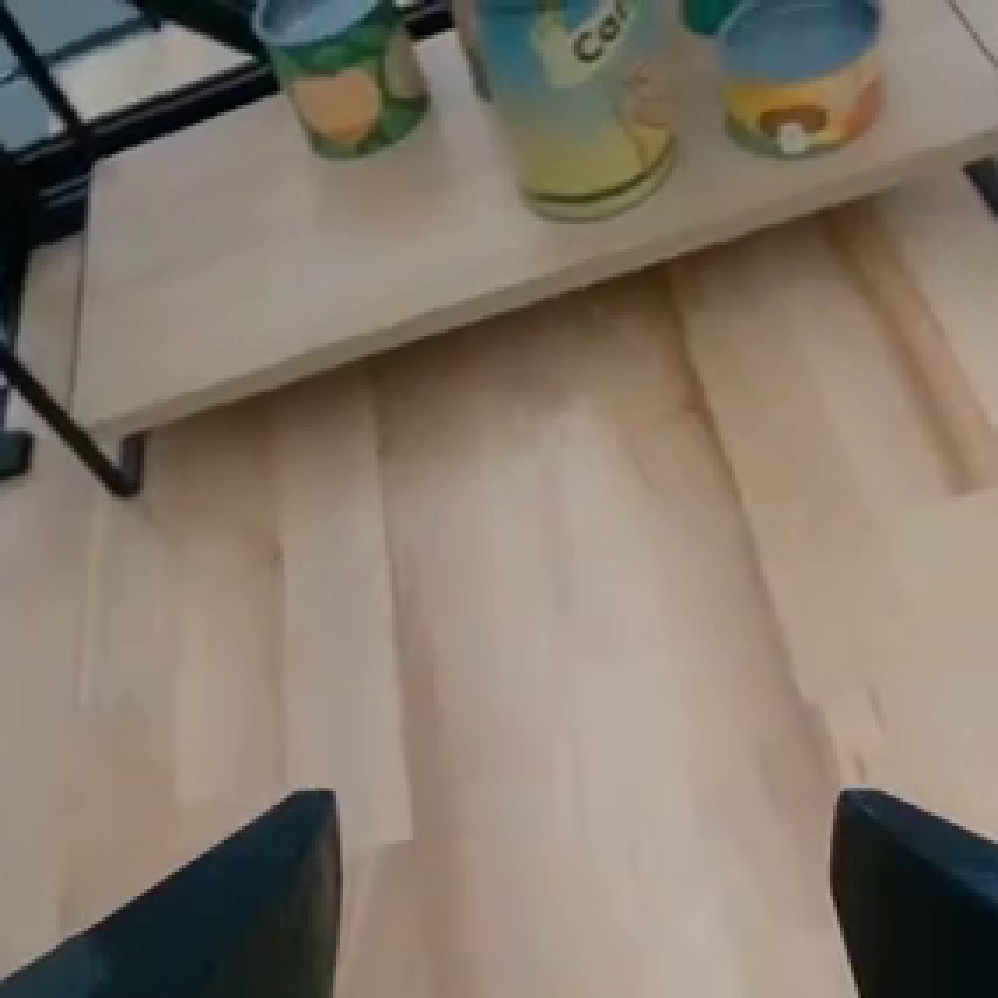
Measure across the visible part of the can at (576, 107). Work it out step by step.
Actual span ≈ 6.7 cm
Edge pixels: (498, 112), (670, 103)
Span in the image = √((670 - 498)² + (112 - 103)²) = 172 px
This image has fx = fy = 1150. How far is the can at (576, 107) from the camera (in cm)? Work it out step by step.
Depth = focal length × actual span / span in the image = 1150 × 6.7 / 172 = 44.8 cm
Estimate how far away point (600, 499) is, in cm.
44.5
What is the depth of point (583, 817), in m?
0.380
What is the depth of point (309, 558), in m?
0.470
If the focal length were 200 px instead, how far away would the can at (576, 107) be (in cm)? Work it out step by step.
Depth = focal length × actual span / span in the image = 200 × 6.7 / 172 = 7.8 cm
